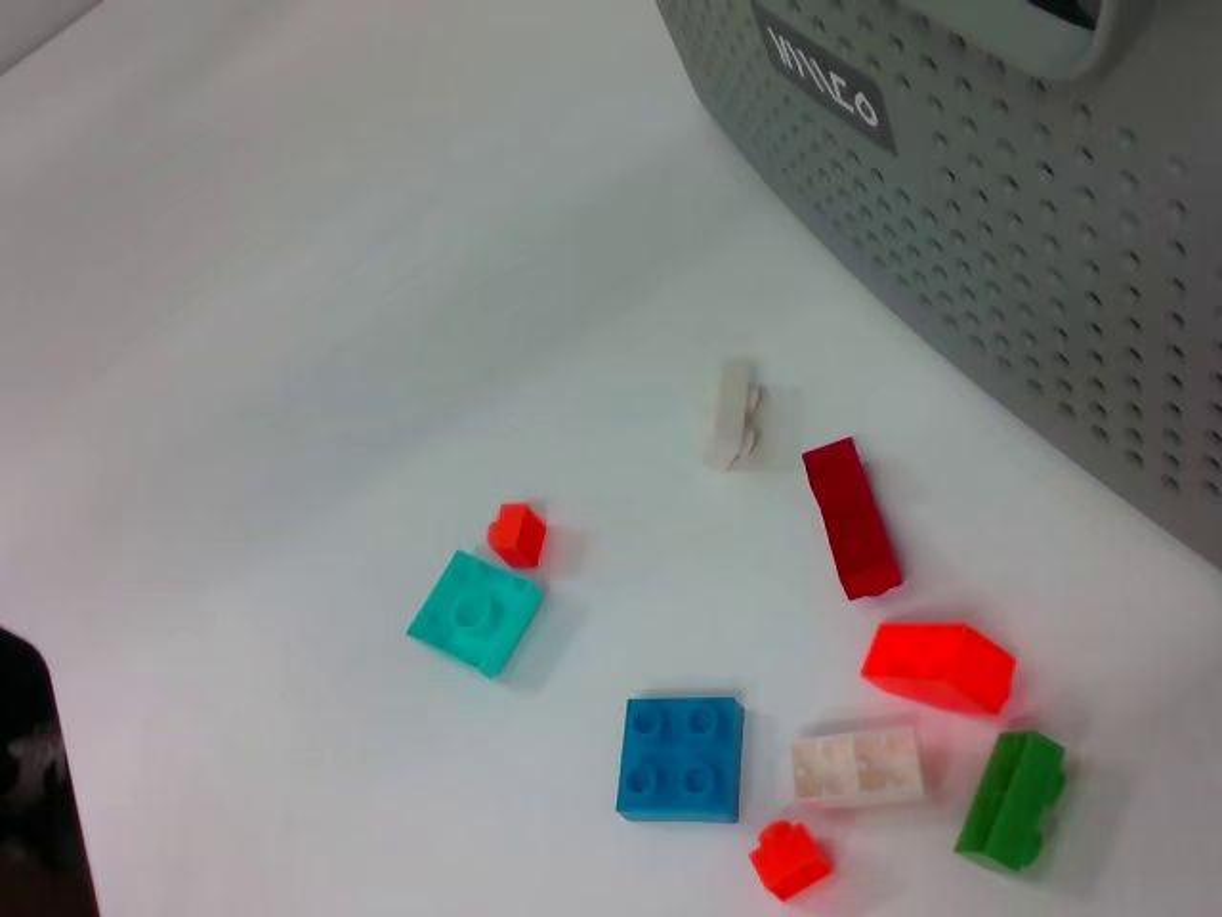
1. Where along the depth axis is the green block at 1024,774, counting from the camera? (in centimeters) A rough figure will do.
approximately 27 cm
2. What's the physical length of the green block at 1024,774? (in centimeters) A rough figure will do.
approximately 3 cm
